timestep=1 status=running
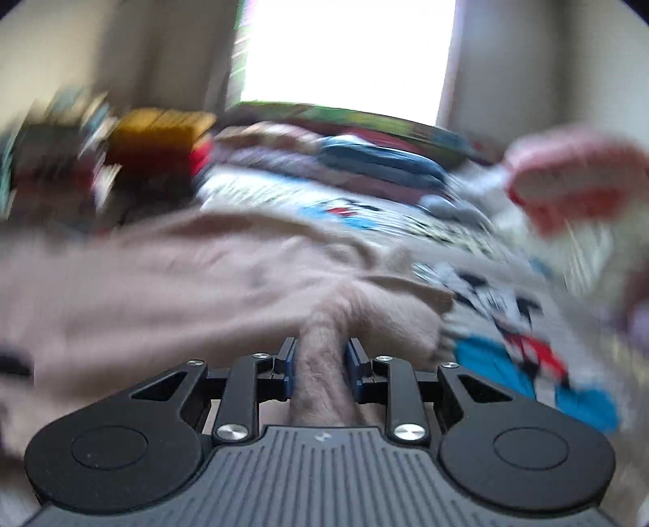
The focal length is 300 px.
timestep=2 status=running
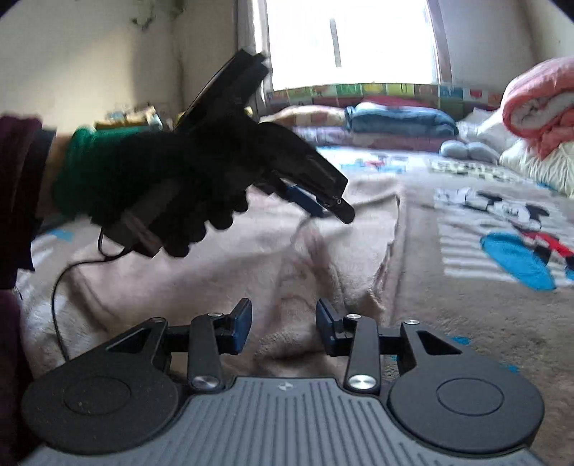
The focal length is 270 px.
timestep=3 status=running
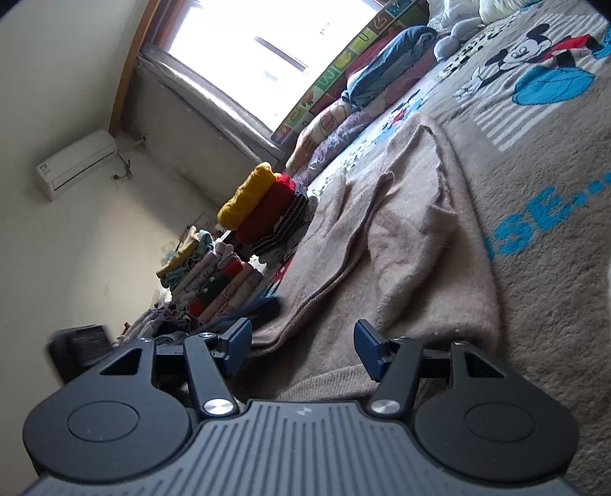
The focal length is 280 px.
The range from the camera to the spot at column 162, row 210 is 2.176 meters.
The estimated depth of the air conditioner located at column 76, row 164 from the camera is 1.706 meters.
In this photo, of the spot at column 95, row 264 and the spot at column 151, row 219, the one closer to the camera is the spot at column 95, row 264.
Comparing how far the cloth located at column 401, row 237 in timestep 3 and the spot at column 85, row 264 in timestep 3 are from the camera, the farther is the spot at column 85, row 264 in timestep 3.
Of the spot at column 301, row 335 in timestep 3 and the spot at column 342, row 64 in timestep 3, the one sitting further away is the spot at column 342, row 64 in timestep 3.
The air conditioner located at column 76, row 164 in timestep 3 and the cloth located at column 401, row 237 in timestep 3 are 2.579 meters apart.
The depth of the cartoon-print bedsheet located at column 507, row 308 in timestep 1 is 0.336 meters.
